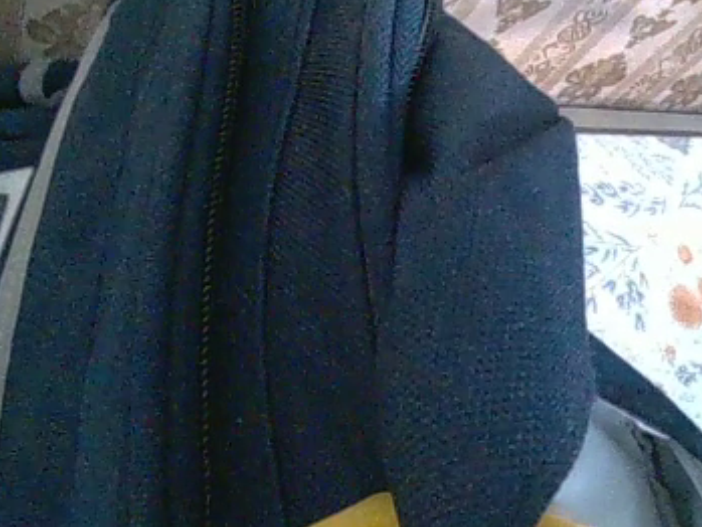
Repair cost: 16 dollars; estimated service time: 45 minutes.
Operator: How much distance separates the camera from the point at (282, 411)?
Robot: around 113 millimeters
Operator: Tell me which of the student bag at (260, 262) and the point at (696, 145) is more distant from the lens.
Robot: the point at (696, 145)
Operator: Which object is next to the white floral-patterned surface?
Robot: The dark fabric bag is next to the white floral-patterned surface.
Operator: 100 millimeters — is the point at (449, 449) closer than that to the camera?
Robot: yep
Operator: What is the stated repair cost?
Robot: 16 dollars
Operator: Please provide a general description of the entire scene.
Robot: A dark fabric bag with zippers fills most of the view. Behind it are a patterned brown and beige surface at the top and a white surface with a floral print at the right. Yellow tips are visible at the bottom edge of the photo.
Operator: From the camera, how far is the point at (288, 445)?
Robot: around 111 millimeters
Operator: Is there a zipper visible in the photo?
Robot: Yes, there is.
